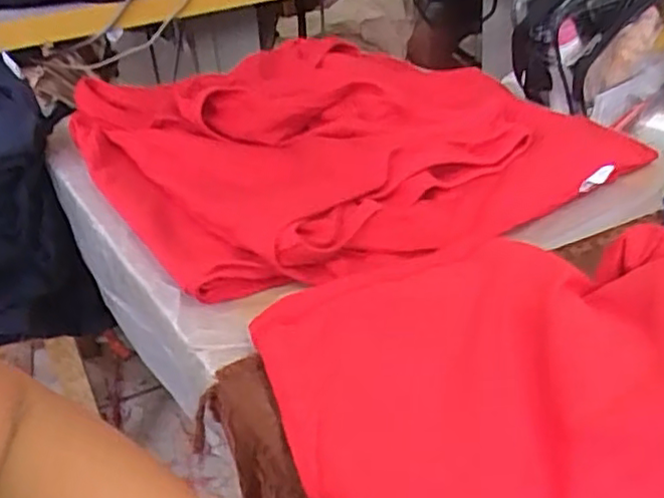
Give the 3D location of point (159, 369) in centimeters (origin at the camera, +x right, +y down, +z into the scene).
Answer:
(-18.1, 12.7, 70.2)

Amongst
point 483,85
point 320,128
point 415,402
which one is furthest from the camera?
point 483,85

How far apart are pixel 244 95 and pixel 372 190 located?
0.219 metres

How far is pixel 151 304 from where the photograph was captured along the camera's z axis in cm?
50.4

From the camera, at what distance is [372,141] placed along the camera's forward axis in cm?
60.7

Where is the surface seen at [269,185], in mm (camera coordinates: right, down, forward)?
(-53, -55, 578)

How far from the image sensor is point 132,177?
2.258ft

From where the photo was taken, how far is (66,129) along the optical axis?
30.54 inches

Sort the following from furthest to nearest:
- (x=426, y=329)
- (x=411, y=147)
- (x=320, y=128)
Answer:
(x=320, y=128), (x=411, y=147), (x=426, y=329)

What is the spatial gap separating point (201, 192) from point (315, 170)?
4.49 inches

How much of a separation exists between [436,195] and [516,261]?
0.504 feet

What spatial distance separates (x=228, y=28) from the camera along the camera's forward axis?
110.9 cm

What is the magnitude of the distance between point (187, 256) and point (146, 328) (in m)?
0.171

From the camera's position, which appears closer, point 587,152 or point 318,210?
point 318,210

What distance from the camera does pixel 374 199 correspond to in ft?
1.765

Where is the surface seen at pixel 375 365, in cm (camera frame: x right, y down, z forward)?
(2.5, 6.8, 38.8)

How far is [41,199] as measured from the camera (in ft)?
2.493

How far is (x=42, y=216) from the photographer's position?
29.85 inches

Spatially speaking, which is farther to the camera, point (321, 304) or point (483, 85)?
point (483, 85)

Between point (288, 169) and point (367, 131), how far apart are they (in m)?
0.092

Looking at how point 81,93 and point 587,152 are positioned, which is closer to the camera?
point 587,152

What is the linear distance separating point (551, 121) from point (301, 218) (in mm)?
289

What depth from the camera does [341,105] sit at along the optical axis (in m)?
0.681
